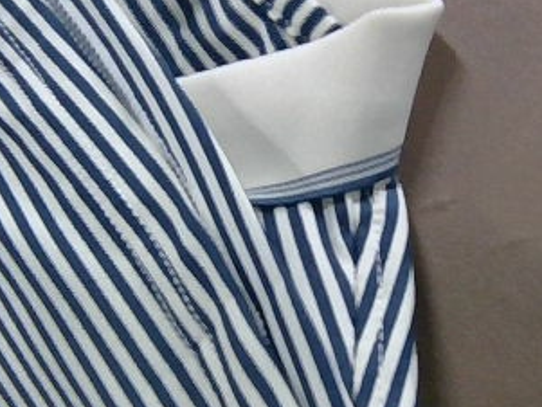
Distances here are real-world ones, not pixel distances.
> Find the distance between the spot at (13, 202) and the spot at (524, 272). No need to be exact. Don't use digits.
thirteen centimetres
> What depth would a depth sensor at the camera report for the spot at (13, 202)? No need to be exact. Don't use digits.
twenty-two centimetres
> What distance separates the spot at (117, 26) from the spot at (496, 110)? No need to be exact. Don't use digits.
ten centimetres
> Can you tell me which is farther away, the spot at (476, 366) or the spot at (117, 26)?
the spot at (117, 26)
> Work out how far the spot at (494, 132) is from the camera's viewpoint. No need to be exact. Don't use digits.
twenty centimetres
> From the camera, how far is the spot at (524, 272)? No need to be exact. Don't use digits.
nineteen centimetres
> does the spot at (280, 29) sit further than 14 centimetres away from the lens
yep
> How far into the scene is the spot at (496, 110), counting from the camera? No need to be exact. Don't use digits.
twenty centimetres
